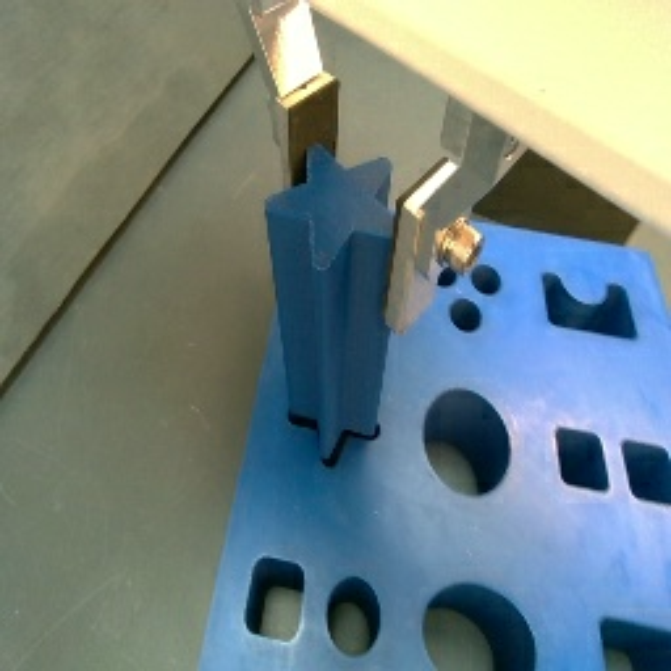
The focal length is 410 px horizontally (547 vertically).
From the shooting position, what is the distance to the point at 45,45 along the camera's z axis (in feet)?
0.970

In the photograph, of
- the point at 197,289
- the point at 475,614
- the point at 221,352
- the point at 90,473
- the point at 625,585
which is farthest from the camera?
the point at 197,289

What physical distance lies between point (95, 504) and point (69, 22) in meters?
0.269

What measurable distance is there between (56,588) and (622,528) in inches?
11.10

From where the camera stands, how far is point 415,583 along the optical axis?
17.3 centimetres

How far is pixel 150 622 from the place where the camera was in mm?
210

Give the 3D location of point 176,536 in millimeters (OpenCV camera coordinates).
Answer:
(-84, 83, 228)

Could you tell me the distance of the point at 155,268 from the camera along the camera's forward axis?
0.313 meters

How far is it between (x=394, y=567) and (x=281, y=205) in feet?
0.405

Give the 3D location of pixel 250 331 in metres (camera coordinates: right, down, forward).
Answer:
(-0.054, -0.004, 0.289)

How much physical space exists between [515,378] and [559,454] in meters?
0.039

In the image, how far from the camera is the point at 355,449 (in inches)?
7.84

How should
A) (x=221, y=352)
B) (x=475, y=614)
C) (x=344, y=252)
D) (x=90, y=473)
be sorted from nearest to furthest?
1. (x=344, y=252)
2. (x=475, y=614)
3. (x=90, y=473)
4. (x=221, y=352)

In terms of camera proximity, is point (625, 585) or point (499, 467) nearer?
point (625, 585)

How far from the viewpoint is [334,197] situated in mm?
128

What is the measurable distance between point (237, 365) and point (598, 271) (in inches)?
9.24

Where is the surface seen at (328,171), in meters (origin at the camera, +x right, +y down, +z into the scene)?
(0.000, -0.041, 0.133)

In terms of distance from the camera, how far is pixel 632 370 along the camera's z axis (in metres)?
0.220

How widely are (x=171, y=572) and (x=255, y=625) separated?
0.188 feet

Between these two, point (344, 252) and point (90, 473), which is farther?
point (90, 473)

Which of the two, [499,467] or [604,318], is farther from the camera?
[604,318]

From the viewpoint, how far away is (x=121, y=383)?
270 mm

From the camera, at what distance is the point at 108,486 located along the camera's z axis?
0.788 ft
